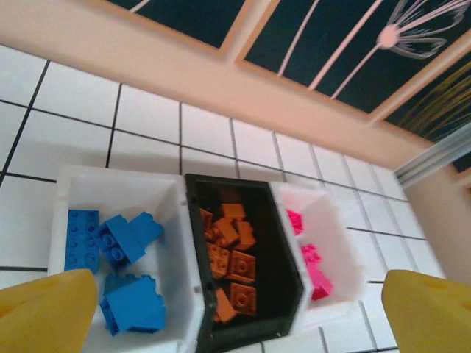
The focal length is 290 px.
In the pointing direction, the distance still to close between the jaws and the black bin @ (193,221) is 0.175 m.
Measured sideways from the fingers, the position of the black bin @ (193,221) is 0.044 m left.
The white bin @ (346,251) sits 0.404 m from the camera.
In the photo, the white bin @ (346,251) is found to the right of the gripper.
